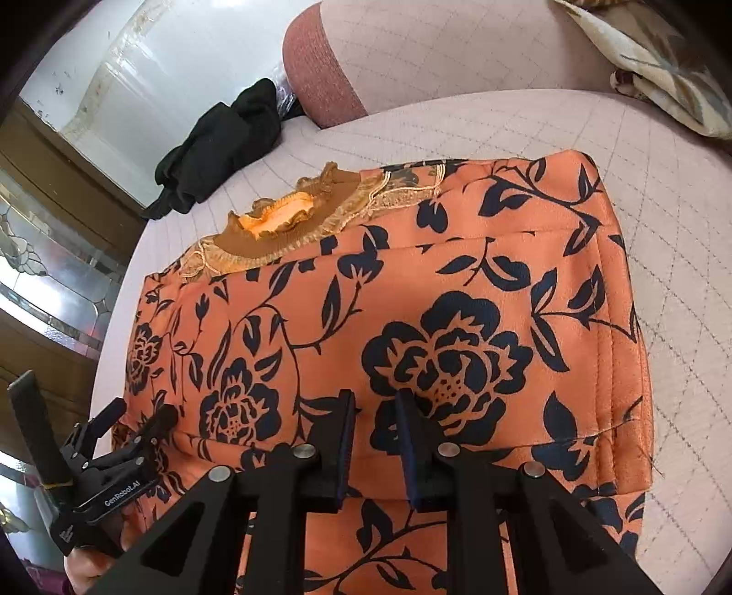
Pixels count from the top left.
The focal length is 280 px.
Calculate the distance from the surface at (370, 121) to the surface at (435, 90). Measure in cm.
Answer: Roughly 9.9 cm in a straight line.
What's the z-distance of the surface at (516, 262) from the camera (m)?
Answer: It's roughly 0.122 m from the lens.
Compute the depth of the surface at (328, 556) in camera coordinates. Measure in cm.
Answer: 11.1 cm from the camera.
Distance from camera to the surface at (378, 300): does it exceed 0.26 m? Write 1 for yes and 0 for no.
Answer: 0
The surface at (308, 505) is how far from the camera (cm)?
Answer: About 6.5 cm.
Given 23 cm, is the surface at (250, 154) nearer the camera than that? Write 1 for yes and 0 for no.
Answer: 0
